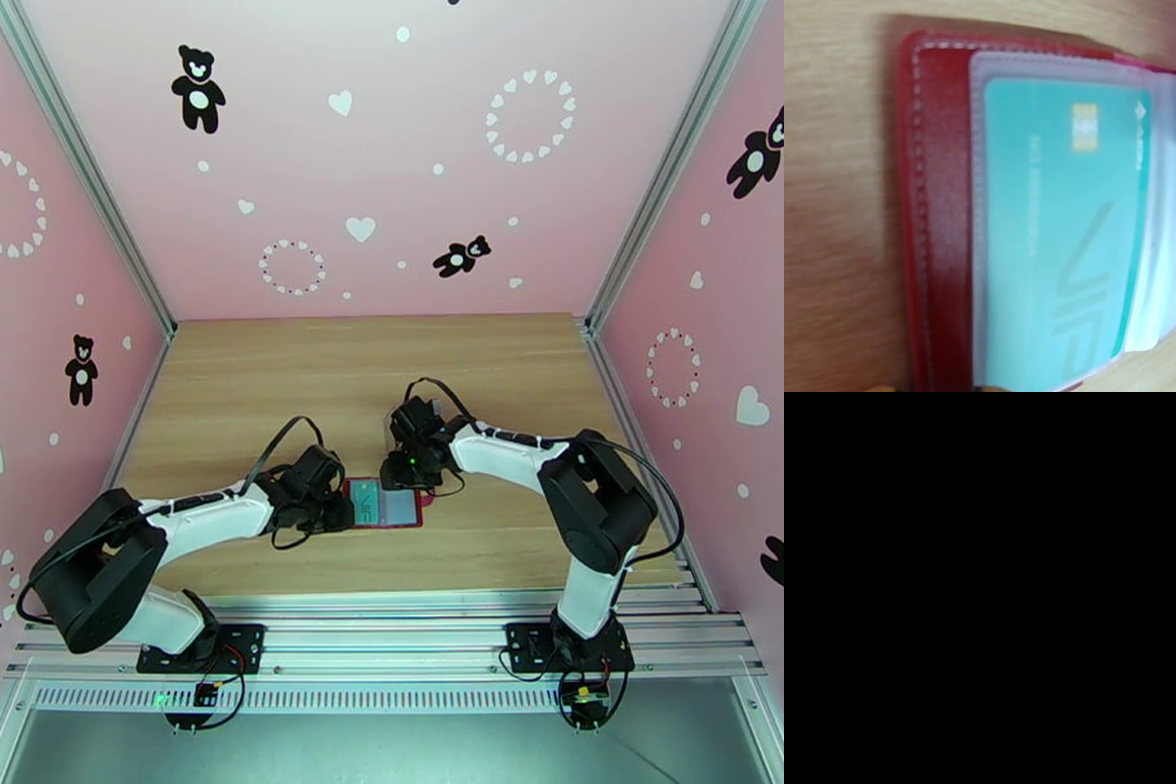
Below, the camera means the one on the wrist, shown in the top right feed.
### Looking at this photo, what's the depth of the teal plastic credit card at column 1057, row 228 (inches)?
3.5

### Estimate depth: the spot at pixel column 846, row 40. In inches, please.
2.6

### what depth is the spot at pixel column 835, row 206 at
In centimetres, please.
7.2

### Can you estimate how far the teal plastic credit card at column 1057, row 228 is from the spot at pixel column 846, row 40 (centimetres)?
6.2

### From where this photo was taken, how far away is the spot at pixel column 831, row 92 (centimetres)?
6.7

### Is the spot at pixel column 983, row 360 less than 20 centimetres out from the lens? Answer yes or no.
Yes

